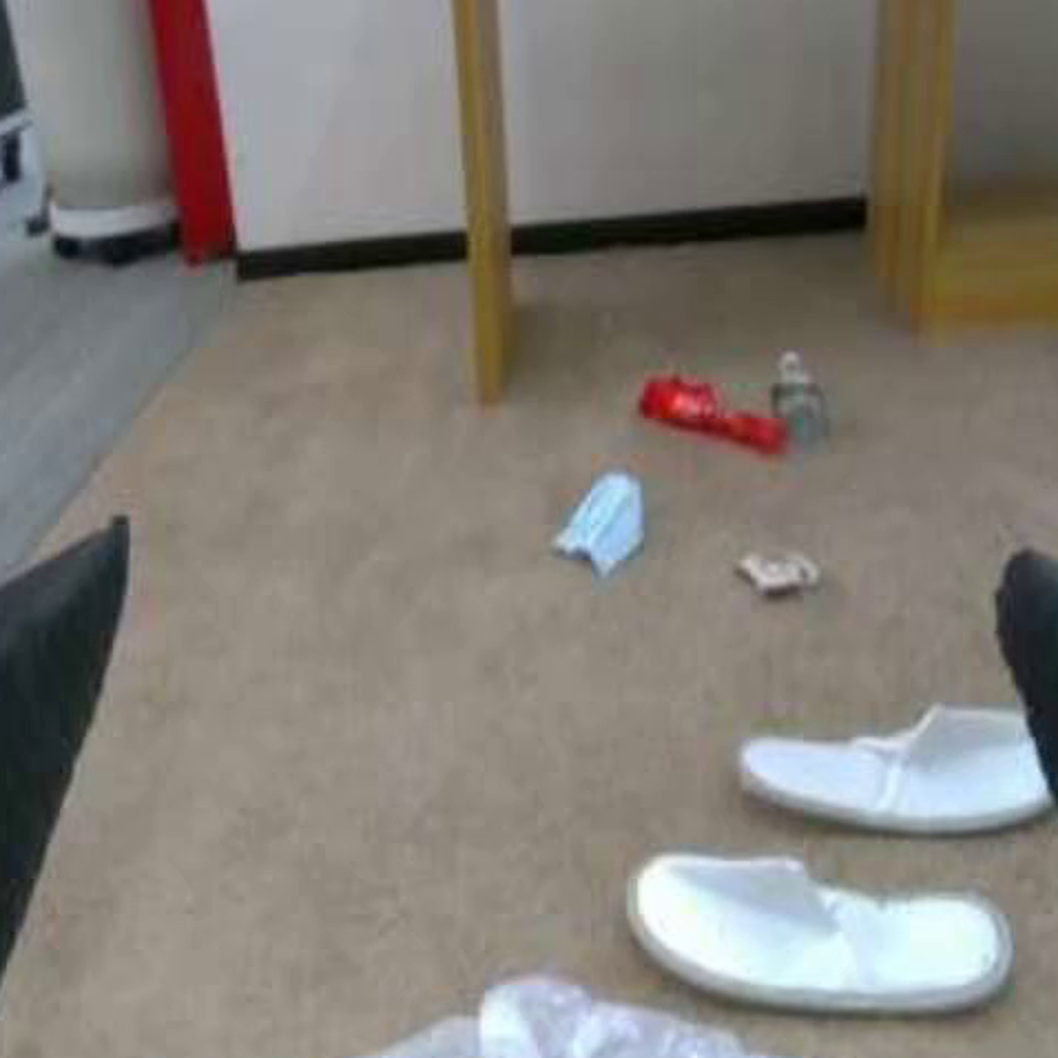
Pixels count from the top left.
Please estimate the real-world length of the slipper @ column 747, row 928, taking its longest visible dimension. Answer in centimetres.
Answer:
25.6
